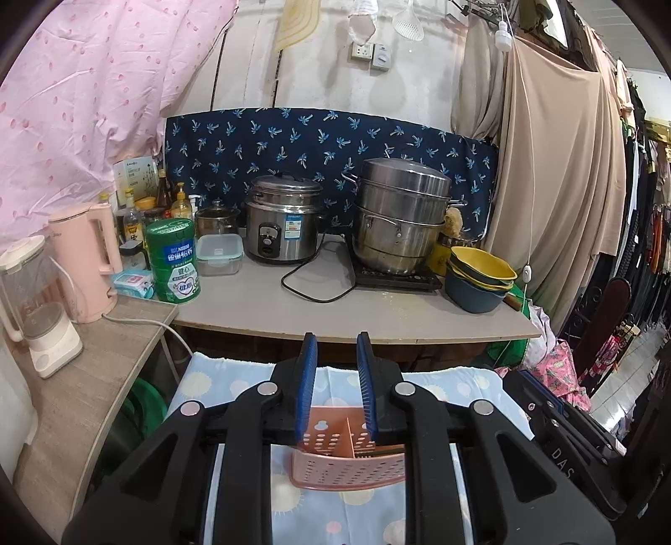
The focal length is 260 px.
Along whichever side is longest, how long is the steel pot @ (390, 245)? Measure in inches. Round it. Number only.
10
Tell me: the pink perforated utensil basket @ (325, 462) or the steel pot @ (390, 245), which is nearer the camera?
pink perforated utensil basket
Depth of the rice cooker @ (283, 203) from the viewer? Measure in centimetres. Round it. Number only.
72
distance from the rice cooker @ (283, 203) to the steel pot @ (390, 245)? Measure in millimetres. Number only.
330
